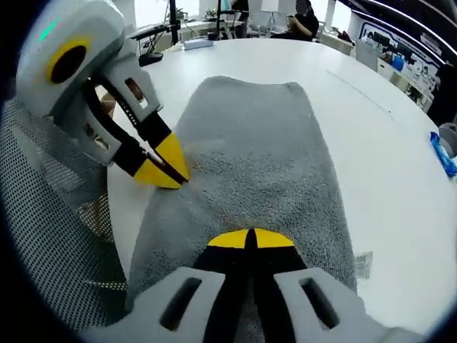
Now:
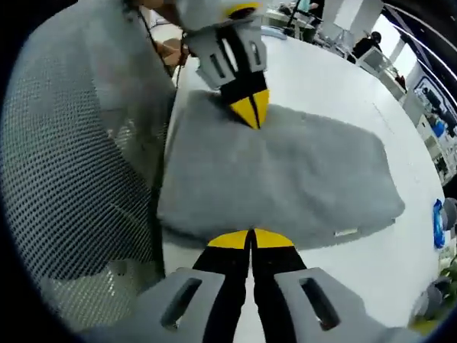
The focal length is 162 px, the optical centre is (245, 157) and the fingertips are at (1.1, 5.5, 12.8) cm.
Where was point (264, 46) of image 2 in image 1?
[147, 76]
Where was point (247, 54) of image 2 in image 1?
[126, 100]
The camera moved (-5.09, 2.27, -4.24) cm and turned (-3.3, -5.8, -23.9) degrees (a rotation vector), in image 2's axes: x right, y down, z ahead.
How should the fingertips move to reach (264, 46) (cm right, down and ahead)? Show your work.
Match in image 1: (147, 76)
Lens distortion: too large to triangulate
Depth by eye ≈ 14.6 cm
Right of the camera ≈ 2.1 cm
Down from the camera ≈ -12.2 cm
From the fingertips = (right, down, depth) − fingertips = (2.1, -12.2, 14.6) − (1.1, 5.5, 12.8) = (1.0, -17.7, 1.8) cm
Would the fingertips close on that exact spot? no
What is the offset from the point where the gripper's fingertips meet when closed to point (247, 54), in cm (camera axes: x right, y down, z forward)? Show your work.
Match in image 1: (126, 100)
Lens distortion: too large to triangulate
Depth by eye ≈ 14.4 cm
Right of the camera ≈ 0.1 cm
Down from the camera ≈ -10.7 cm
From the fingertips = (right, down, depth) − fingertips = (0.1, -10.7, 14.4) − (1.1, 5.5, 12.8) = (-1.0, -16.2, 1.6) cm
Would the fingertips close on that exact spot? no
